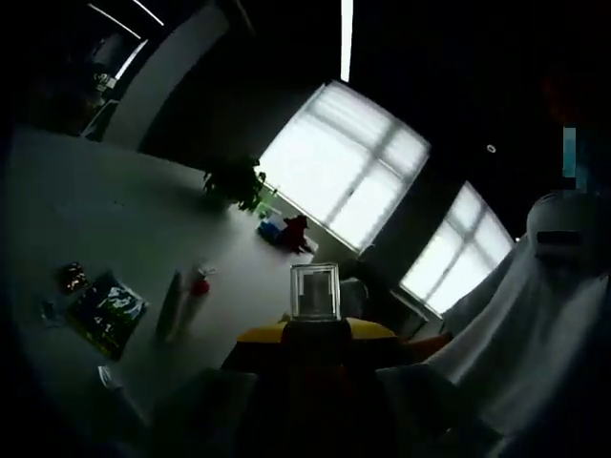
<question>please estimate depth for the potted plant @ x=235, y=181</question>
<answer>3.2 ft</answer>
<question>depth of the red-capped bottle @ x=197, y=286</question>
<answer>0.9 ft</answer>
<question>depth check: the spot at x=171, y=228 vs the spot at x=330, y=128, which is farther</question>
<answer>The spot at x=330, y=128</answer>
